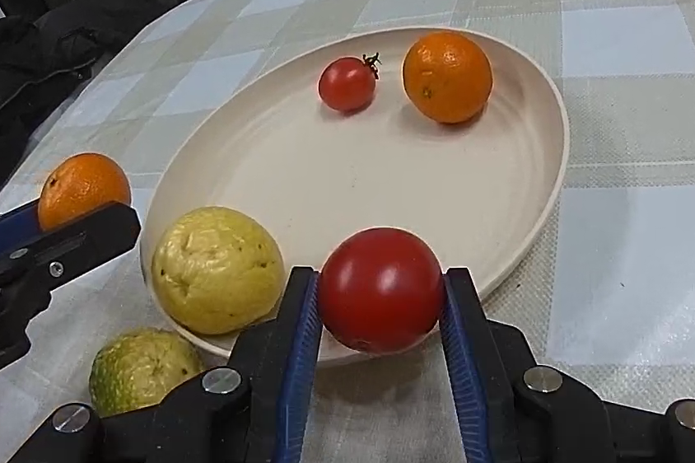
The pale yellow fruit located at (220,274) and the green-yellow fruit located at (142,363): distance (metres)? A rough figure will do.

0.04 m

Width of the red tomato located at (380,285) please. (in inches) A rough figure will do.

1 in

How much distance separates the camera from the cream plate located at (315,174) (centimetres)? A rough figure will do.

25 cm

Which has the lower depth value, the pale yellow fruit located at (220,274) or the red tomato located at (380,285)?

the red tomato

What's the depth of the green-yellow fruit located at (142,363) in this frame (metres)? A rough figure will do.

0.14 m

